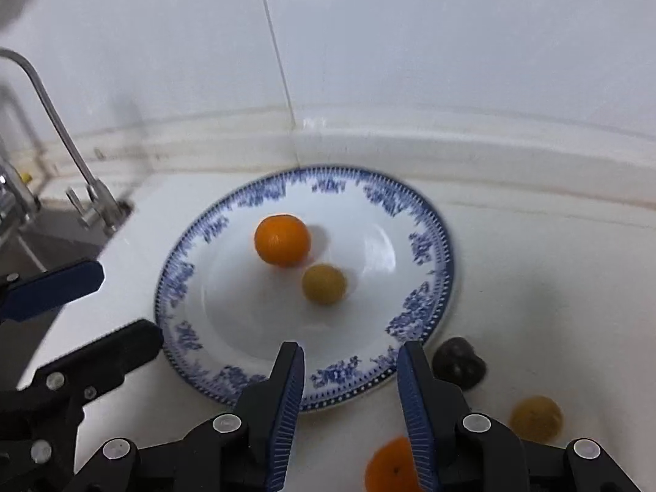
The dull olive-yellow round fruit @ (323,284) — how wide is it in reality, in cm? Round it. 3 cm
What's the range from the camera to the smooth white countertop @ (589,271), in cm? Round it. 24 cm
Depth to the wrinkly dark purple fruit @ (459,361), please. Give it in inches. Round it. 7 in
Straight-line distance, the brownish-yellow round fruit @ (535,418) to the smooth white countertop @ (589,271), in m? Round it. 0.13 m
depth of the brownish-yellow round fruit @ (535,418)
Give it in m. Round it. 0.16 m
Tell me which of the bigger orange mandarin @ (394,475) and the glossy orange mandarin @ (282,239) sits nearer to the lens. The bigger orange mandarin
